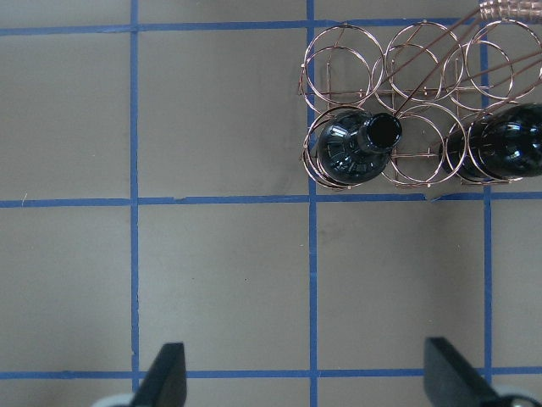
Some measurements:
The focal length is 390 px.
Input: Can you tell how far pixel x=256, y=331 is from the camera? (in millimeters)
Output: 537 millimeters, roughly.
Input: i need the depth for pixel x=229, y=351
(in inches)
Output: Roughly 21.1 inches.
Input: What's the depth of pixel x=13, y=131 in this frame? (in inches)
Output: Maybe 21.2 inches.
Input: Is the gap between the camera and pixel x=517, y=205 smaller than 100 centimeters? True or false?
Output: true
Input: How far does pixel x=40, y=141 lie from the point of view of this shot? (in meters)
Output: 0.539 meters.
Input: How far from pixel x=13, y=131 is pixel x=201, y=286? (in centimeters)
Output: ~33.7 centimeters
